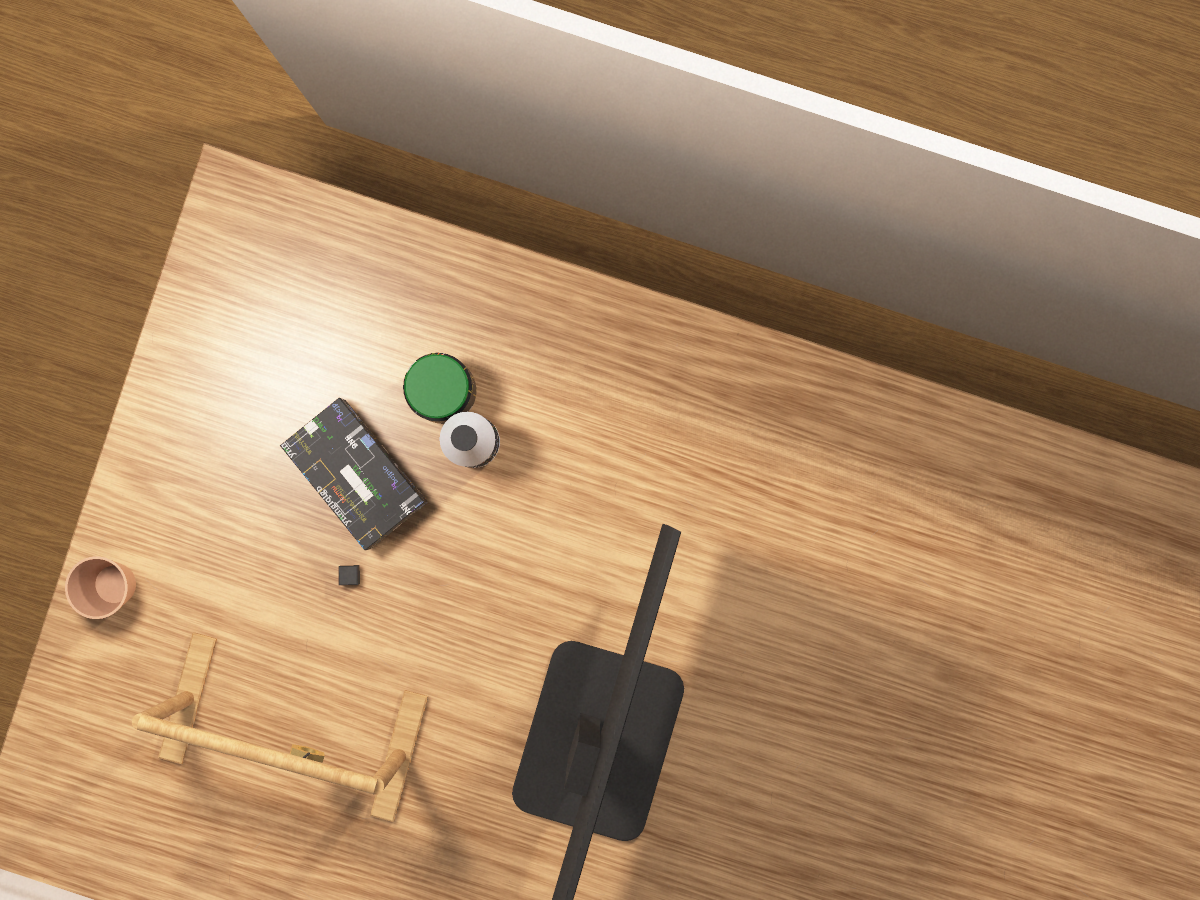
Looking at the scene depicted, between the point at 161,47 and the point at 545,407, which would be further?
the point at 161,47

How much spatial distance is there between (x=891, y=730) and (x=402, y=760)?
0.604 metres

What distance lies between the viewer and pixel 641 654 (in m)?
1.874

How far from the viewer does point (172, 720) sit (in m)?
2.334

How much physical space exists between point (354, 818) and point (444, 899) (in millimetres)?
150

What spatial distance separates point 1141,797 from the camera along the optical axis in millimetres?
2343

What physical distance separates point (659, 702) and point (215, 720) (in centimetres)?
55.1

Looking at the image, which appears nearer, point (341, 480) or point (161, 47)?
point (341, 480)

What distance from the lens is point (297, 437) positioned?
2.294 m

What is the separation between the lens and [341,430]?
229.4 centimetres

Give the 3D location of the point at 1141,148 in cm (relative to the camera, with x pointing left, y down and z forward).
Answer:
(-89.0, -49.6, 310.8)

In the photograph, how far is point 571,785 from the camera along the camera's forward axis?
2065mm

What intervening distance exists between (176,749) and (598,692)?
0.526m

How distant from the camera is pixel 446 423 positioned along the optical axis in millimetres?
2227

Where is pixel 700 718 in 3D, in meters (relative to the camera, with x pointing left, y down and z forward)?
(-0.125, 0.333, 2.346)

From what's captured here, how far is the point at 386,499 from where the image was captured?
7.520ft

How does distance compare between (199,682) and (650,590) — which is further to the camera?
(199,682)
